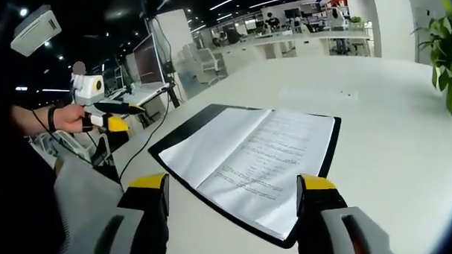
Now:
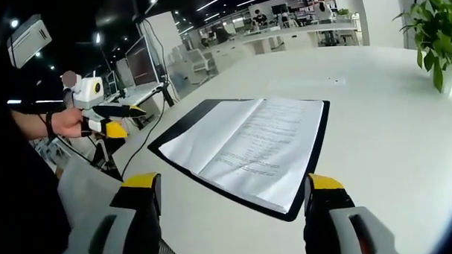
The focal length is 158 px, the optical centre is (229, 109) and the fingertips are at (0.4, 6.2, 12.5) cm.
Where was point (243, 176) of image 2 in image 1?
[243, 196]
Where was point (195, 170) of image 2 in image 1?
[194, 184]
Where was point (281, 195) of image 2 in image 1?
[282, 222]
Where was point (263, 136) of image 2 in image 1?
[269, 153]
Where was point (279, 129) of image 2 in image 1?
[286, 147]
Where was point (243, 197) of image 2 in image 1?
[242, 219]
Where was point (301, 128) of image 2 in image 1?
[310, 147]
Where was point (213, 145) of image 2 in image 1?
[214, 158]
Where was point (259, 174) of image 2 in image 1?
[260, 196]
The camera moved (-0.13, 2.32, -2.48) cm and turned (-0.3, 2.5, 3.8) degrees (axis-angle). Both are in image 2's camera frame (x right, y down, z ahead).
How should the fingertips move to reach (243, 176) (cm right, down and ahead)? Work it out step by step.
In image 1: (243, 196)
Lens distortion: too large to triangulate
Depth: about 25.1 cm
Right of the camera: about 2.4 cm
Down from the camera: about 11.4 cm
From the fingertips = (right, down, depth) - fingertips = (2.4, 11.4, 25.1) - (0.4, 6.2, 12.5) = (2.0, 5.2, 12.6) cm
Is that point where the fingertips would close? no
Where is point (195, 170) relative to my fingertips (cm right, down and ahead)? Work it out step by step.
In image 1: (194, 184)
Lens distortion: too large to triangulate
Depth: about 30.2 cm
Right of the camera: about -7.0 cm
Down from the camera: about 12.7 cm
From the fingertips = (right, down, depth) - fingertips = (-7.0, 12.7, 30.2) - (0.4, 6.2, 12.5) = (-7.4, 6.5, 17.7) cm
Is that point where the fingertips would close? no
